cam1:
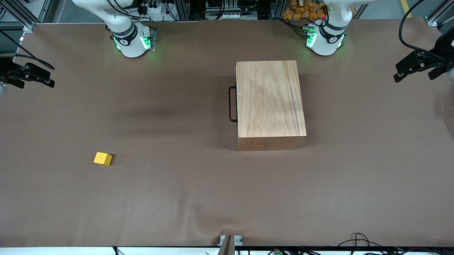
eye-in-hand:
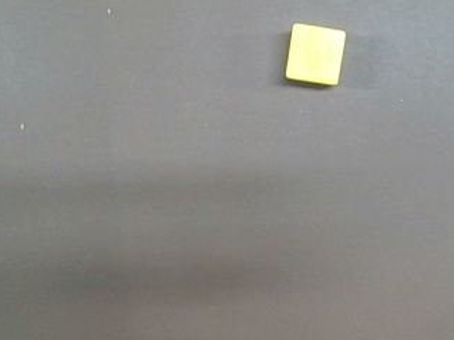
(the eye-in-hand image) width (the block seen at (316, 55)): 5 cm.
